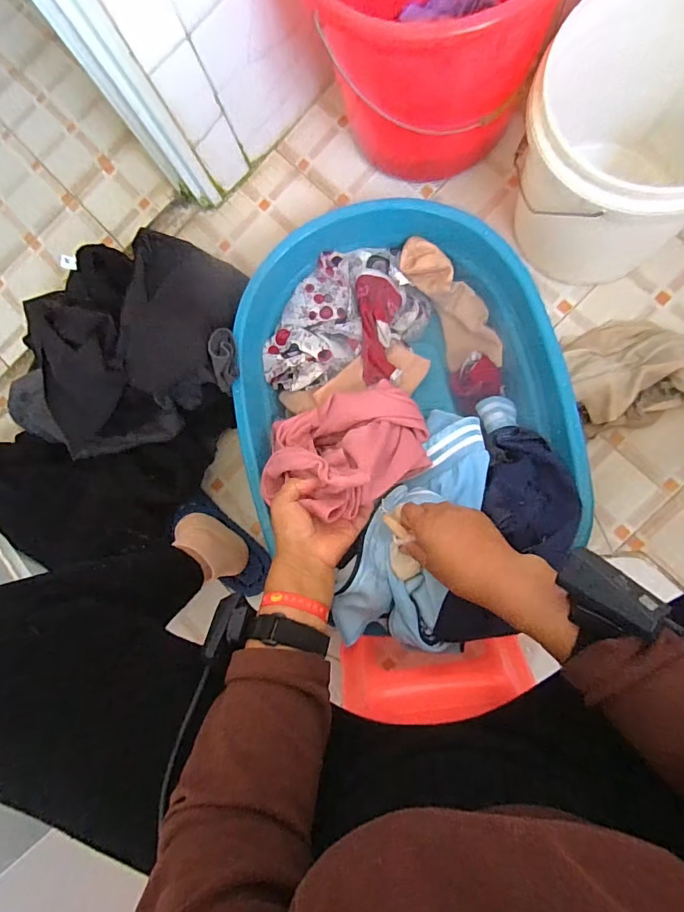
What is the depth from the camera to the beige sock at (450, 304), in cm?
64.6
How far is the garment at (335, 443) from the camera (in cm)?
54.3
